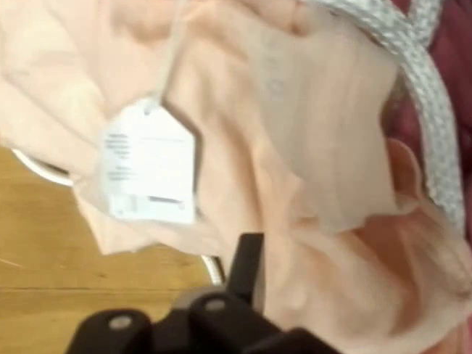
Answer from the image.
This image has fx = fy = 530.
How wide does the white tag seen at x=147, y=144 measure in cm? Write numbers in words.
four centimetres
